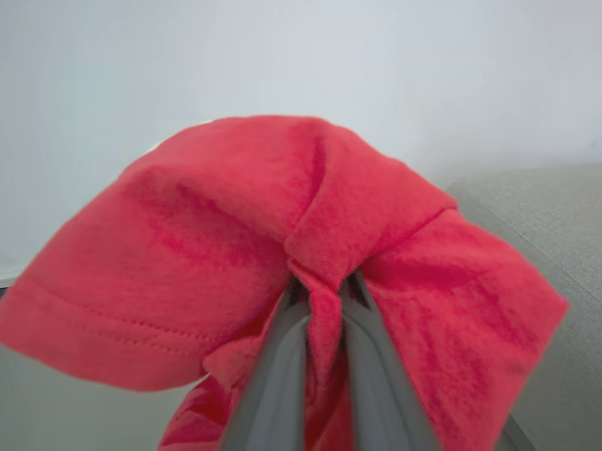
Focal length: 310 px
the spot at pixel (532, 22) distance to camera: 63.5 centimetres
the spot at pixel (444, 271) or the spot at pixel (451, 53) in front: the spot at pixel (444, 271)
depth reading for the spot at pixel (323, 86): 58.8 centimetres
